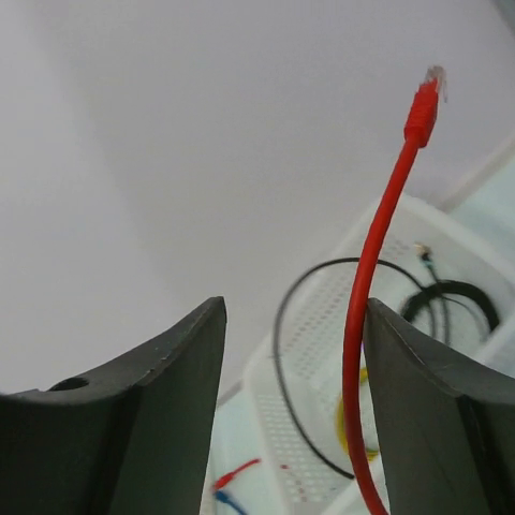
gripper has to go left to reach the white perforated plastic basket @ column 307, row 487?
No

By how much should the gripper move forward to bring its tips level with the white perforated plastic basket @ column 307, row 487?
Approx. 0.017 m

